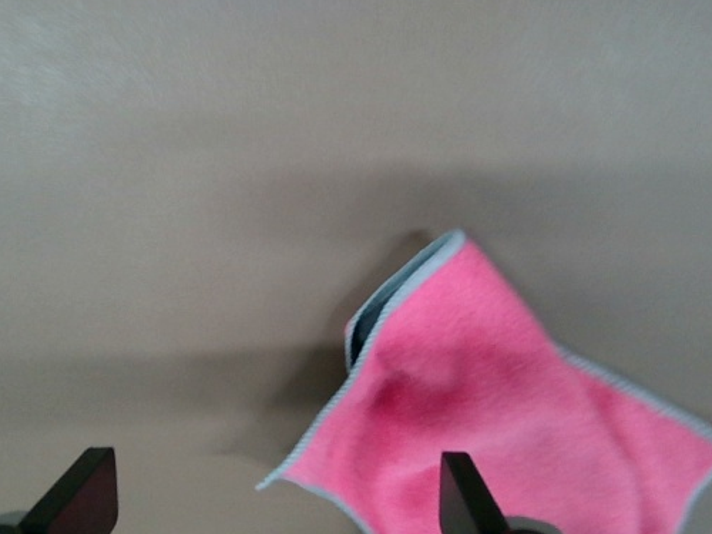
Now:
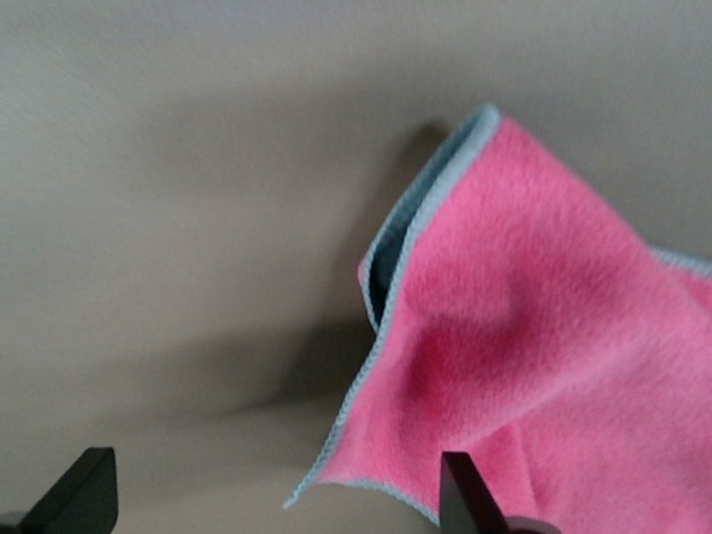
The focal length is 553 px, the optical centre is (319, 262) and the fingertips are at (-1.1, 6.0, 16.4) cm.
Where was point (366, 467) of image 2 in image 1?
[323, 477]
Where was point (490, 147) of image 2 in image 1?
[453, 260]
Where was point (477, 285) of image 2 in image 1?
[429, 355]
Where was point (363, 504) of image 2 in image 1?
[314, 509]
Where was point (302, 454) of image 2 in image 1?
[273, 454]
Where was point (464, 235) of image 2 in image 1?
[426, 317]
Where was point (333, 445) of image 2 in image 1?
[301, 451]
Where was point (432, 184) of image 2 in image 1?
[408, 276]
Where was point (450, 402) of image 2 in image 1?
[395, 438]
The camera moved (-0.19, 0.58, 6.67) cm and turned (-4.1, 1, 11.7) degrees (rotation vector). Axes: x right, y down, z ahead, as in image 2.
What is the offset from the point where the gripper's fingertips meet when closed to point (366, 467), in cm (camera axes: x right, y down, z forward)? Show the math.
Same point in image 1: (323, 477)
Lens distortion: small
Without the rotation = (323, 477) rotated by (4.1, -1, -11.7) degrees = (352, 429)
Shift in y = 429 - 467 = -38 px
Pixels from centre = 429 - 262 = 167 px
Depth = (focal length * move down - pixels from centre * move ahead) / shift = (553 * 0.58 - 167 * 6.67) / (-38) = (320.74 - 1113.89) / (-38) = -793.15 / (-38) = 20.9 cm
Right of the camera = (x - centre x) * depth / focal length = (366 - 319) * 20.9 / 553 = 1.8 cm
Down from the camera = (y - centre y) * depth / focal length = (467 - 262) * 20.9 / 553 = 7.7 cm
From the fingertips = (right, down, depth) - fingertips = (1.8, 7.7, 20.9) - (-1.1, 6.0, 16.4) = (2.9, 1.7, 4.5) cm
Between the fingers? no
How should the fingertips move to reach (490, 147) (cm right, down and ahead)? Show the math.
Same point in image 1: (453, 260)
Lens distortion: small
Without the rotation = (453, 260) rotated by (4.1, -1, -11.7) degrees = (436, 194)
Shift in x = 436 - 490 = -54 px
Pixels from centre = 436 - 319 = 117 px
Depth = (focal length * move right - pixels from centre * move ahead) / shift = (553 * (-0.19) - 117 * 6.67) / (-54) = (-105.07 - 780.39) / (-54) = -885.46 / (-54) = 16.4 cm
Right of the camera = (x - centre x) * depth / focal length = (490 - 319) * 16.4 / 553 = 5.1 cm
Down from the camera = (y - centre y) * depth / focal length = (147 - 262) * 16.4 / 553 = -3.4 cm
From the fingertips = (right, down, depth) - fingertips = (5.1, -3.4, 16.4) - (-1.1, 6.0, 16.4) = (6.2, -9.4, 0.0) cm
Between the fingers? no
